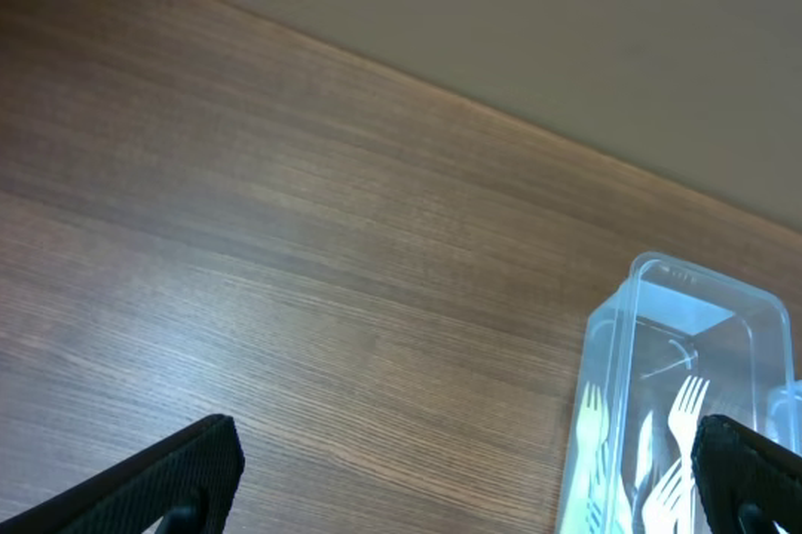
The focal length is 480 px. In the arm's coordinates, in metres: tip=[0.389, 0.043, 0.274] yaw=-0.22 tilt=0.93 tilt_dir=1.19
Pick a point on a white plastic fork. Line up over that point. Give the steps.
White plastic fork: pixel (686, 407)
Going straight down, the gripper lands at: (383, 483)
Offset right in the image ≈ 0.258 m
Offset up in the image ≈ 0.066 m
Image right, in the arm's axes = (cos(yaw), sin(yaw)) = (cos(-0.22), sin(-0.22)) = (0.976, -0.218)
Image up, in the arm's axes = (-sin(yaw), cos(yaw)) = (0.218, 0.976)
Move = offset right * image right + offset up * image up = 0.258 * (0.976, -0.218) + 0.066 * (0.218, 0.976) = (0.266, 0.008) m
Goal = tip + move = (0.389, 0.043) + (0.266, 0.008) = (0.655, 0.051) m
Length of the move = sqrt(0.266^2 + 0.008^2) = 0.266 m
Lined up before the move (within 0.02 m)? 0.266 >= 0.02, so no
